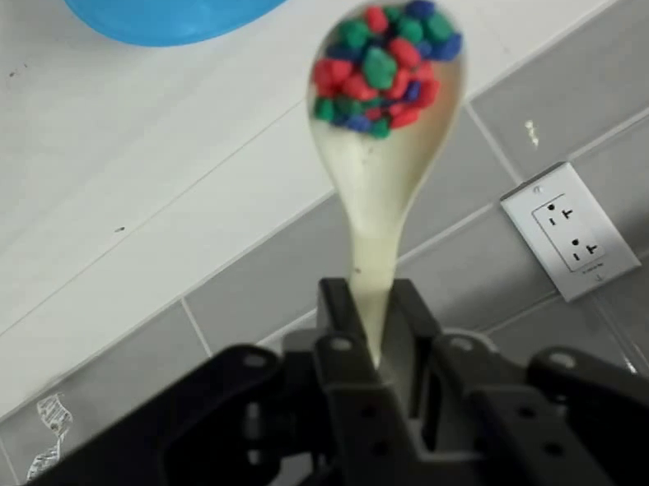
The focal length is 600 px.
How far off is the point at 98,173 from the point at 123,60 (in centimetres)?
16.3

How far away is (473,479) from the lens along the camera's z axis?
0.093 meters

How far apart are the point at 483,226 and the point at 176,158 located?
1.039 ft

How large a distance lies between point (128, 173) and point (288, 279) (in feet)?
0.695

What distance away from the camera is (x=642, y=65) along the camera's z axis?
0.563 m

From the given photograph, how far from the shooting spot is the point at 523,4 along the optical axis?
0.588m

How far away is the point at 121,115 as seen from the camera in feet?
1.618

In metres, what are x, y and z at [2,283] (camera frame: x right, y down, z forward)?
(-0.378, 0.047, 0.672)

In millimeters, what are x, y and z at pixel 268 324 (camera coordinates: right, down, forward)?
(-65, 94, 692)

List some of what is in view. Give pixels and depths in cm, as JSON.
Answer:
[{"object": "white spoon", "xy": [376, 184], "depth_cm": 15.3}, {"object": "wall outlet", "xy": [571, 233], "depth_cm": 57.9}]

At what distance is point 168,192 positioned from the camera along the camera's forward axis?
695 millimetres

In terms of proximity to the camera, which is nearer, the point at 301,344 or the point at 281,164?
the point at 301,344

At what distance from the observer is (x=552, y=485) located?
8.1 cm

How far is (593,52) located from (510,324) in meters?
0.257

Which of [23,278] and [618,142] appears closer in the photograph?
[618,142]

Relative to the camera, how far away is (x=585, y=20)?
1.889 ft

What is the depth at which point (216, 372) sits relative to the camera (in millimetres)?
112

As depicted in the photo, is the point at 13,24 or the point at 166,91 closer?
the point at 13,24
